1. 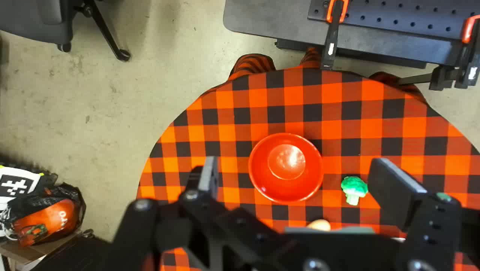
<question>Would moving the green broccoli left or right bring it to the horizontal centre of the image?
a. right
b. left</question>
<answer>b.</answer>
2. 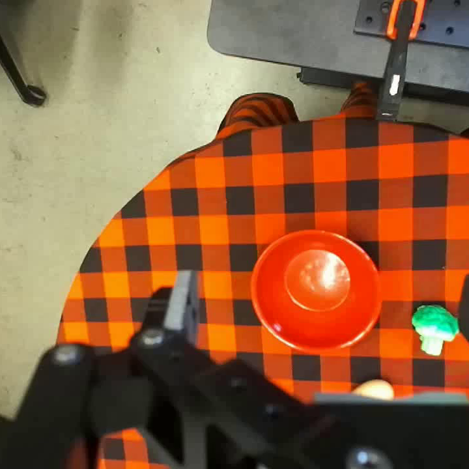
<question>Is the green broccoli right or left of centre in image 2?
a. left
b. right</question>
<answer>b.</answer>
